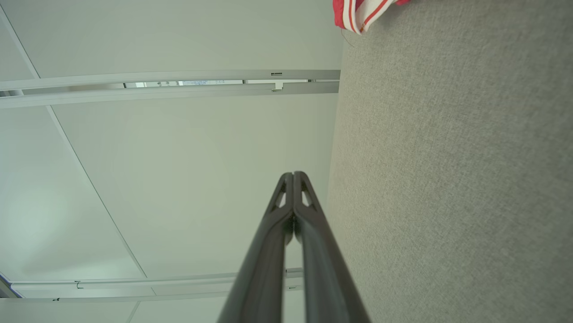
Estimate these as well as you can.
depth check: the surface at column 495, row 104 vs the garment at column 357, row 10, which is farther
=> The garment at column 357, row 10
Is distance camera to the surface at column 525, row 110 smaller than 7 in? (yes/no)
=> Yes
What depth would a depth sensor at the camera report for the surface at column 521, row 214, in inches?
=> ~4.6 in
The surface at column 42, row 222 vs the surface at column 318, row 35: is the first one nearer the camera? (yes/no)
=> No
